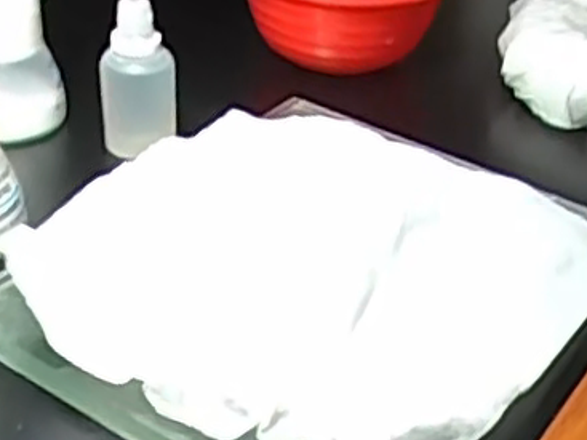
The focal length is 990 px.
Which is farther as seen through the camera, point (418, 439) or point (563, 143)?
point (563, 143)

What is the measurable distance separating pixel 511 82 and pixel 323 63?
0.308 feet

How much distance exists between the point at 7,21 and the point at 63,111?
5.0 centimetres

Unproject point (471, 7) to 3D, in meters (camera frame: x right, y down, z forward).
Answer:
(0.090, -0.108, 0.501)

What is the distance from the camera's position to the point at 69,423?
301 millimetres

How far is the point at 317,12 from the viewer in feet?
1.517

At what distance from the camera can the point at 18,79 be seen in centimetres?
43.5

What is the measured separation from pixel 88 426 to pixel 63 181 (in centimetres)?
19.1

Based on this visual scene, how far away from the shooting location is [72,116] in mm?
448

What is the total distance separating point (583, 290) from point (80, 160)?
8.97 inches

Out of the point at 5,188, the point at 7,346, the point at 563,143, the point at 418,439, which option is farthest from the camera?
the point at 563,143

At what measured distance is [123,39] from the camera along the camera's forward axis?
40.4 cm

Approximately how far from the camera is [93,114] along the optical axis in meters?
0.435

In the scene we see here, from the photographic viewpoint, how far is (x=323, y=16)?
46.4cm

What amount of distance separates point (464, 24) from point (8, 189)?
25.6 centimetres

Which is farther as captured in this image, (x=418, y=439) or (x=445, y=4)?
(x=445, y=4)

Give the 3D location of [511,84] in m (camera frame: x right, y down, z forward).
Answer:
(0.109, -0.068, 0.493)

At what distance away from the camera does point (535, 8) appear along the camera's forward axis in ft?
1.631

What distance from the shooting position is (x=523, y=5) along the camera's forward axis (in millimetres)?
506

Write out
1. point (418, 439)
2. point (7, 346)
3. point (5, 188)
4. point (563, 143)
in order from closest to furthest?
point (418, 439), point (7, 346), point (5, 188), point (563, 143)

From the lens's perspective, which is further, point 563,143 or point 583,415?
point 563,143

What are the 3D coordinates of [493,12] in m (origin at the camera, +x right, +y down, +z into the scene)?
(0.105, -0.109, 0.516)

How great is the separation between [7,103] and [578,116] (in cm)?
26.0
